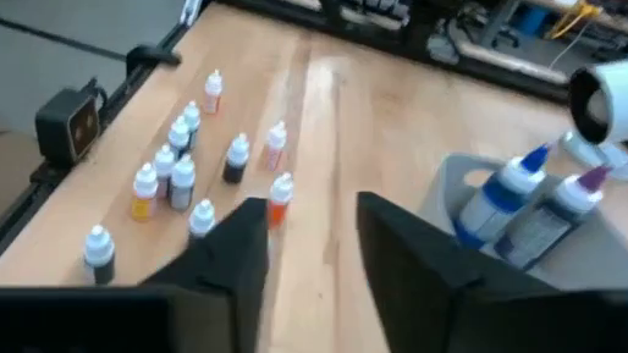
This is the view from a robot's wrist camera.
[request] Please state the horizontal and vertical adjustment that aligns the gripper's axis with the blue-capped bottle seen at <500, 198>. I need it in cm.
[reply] The in-plane displacement from the gripper axis to the blue-capped bottle seen at <500, 198> amounts to 17.3 centimeters to the right and 10.3 centimeters down.
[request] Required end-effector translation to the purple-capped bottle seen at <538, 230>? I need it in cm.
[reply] Your fingertips get to the purple-capped bottle seen at <538, 230> if you move the hand 21.0 centimeters to the right, 13.3 centimeters down and 19.0 centimeters forward.
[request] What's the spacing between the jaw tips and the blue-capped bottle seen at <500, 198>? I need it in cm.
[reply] The separation between the fingertips and the blue-capped bottle seen at <500, 198> measures 27.7 centimeters.
